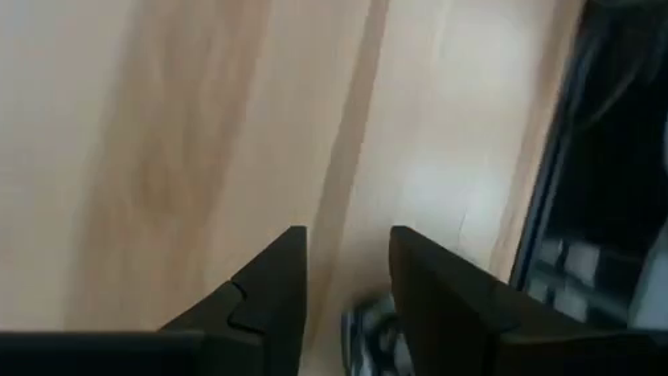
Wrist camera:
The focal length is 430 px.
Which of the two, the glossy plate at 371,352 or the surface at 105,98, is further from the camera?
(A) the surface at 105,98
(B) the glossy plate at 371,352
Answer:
(B) the glossy plate at 371,352
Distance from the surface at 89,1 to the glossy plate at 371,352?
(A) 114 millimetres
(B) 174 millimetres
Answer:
(B) 174 millimetres
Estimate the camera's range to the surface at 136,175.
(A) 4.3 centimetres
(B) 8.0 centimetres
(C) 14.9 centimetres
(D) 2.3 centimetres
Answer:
(C) 14.9 centimetres
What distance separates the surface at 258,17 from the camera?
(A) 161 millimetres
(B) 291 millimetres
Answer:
(A) 161 millimetres
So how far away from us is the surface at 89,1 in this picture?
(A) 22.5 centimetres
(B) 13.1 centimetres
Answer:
(B) 13.1 centimetres
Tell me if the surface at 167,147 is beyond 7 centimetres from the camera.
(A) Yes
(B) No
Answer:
(A) Yes
